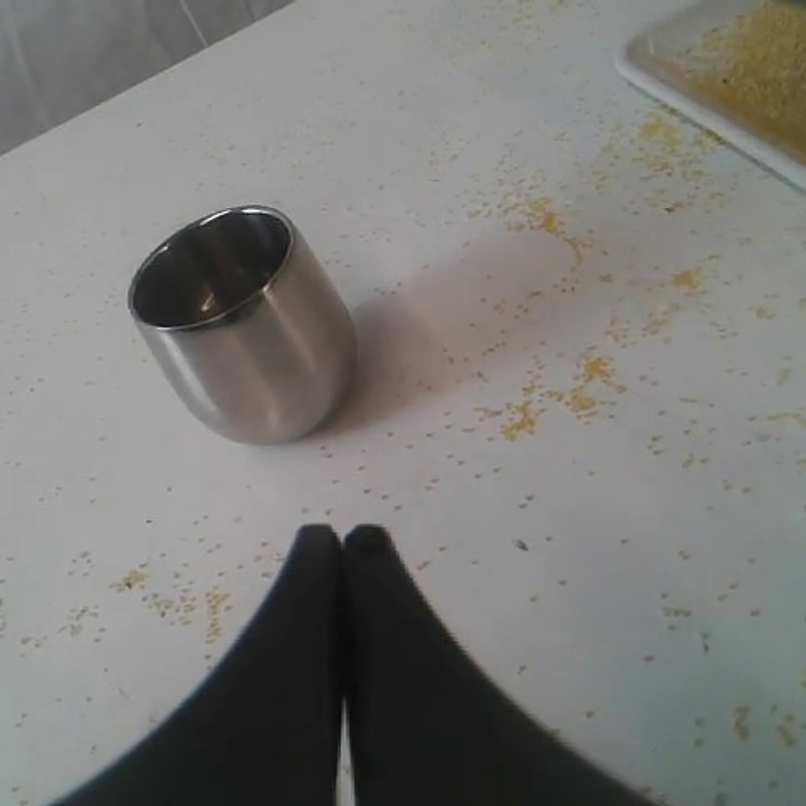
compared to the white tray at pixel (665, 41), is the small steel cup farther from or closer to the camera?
closer

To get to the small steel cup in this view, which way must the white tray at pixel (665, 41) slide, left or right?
left

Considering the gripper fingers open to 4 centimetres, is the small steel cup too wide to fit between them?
yes

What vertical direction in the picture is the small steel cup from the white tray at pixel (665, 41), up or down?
down

